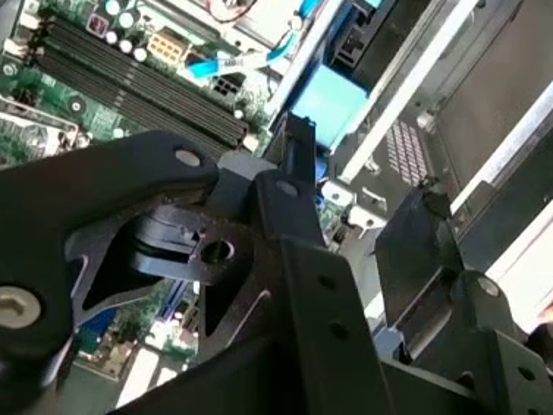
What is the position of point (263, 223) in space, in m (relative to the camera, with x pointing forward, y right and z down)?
(0.102, -0.002, 0.003)

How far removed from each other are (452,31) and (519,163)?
0.05m

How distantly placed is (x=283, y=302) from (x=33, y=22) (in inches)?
12.16

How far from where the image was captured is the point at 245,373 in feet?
0.25

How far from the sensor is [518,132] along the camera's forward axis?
0.654 ft

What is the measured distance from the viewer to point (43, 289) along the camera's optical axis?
0.231 feet

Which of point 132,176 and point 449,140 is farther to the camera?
point 449,140

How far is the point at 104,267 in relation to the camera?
103 millimetres

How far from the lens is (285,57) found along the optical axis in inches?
13.85

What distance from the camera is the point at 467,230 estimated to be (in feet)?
0.70

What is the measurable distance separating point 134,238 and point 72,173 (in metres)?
0.02

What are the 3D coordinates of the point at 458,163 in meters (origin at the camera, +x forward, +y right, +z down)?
(0.288, 0.092, -0.022)

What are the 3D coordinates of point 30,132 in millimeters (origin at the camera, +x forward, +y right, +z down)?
(390, -158, -48)

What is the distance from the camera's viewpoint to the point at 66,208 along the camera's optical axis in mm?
84

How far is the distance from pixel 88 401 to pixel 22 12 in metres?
0.26

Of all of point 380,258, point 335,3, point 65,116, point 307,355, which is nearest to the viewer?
point 307,355

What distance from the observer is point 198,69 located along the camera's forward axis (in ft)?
1.03

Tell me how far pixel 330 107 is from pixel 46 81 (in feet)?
0.76

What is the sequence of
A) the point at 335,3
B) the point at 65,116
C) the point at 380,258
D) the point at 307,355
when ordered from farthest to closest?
the point at 65,116
the point at 335,3
the point at 380,258
the point at 307,355

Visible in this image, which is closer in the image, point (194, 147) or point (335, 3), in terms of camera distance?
point (194, 147)

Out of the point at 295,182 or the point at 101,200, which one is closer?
the point at 101,200

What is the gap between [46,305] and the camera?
2.70 inches

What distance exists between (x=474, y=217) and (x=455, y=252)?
0.280ft
